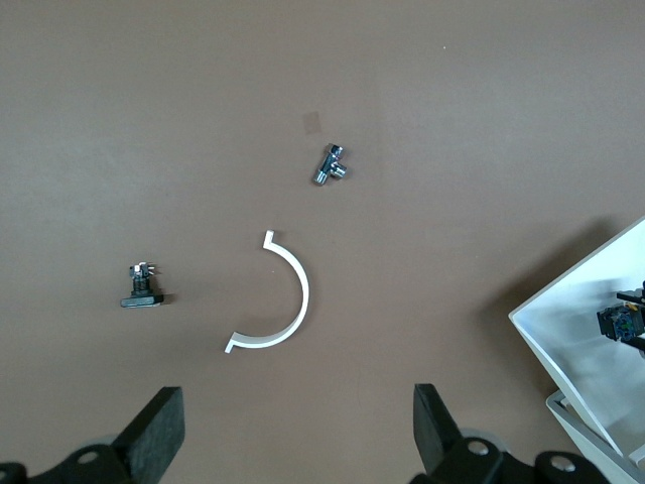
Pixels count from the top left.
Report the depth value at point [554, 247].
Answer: 58.9 cm.
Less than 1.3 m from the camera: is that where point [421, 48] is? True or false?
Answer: True.
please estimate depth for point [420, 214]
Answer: 57.9 cm.
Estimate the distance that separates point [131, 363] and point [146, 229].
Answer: 21.3 cm.
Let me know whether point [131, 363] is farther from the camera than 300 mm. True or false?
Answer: True.
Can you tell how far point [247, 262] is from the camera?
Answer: 58.6 cm.
